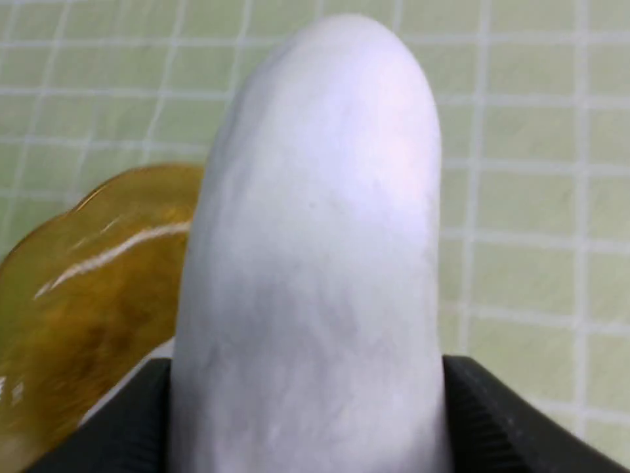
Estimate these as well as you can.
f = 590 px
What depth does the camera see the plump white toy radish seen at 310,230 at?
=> Roughly 90 millimetres.
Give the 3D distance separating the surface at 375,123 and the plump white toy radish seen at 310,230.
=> Roughly 24 millimetres.
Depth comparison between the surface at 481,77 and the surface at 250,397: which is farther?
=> The surface at 481,77.
